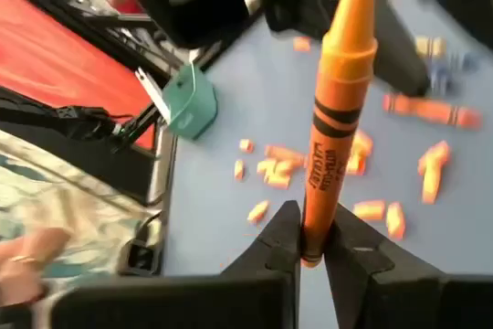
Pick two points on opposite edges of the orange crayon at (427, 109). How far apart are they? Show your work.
True span ≈ 9.0 cm
Opposite edges: (384, 101), (480, 120)
Apparent span = √((480 - 384)² + (120 - 101)²) = 98 px
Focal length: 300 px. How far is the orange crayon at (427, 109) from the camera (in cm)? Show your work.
Depth = focal length · true span / apparent span = 300 · 9.0 / 98 = 27.6 cm
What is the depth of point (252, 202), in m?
0.369
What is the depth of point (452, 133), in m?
0.242
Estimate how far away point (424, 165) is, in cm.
23.9
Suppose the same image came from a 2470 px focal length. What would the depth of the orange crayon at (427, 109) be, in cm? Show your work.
Depth = focal length · true span / apparent span = 2470 · 9.0 / 98 = 226.8 cm
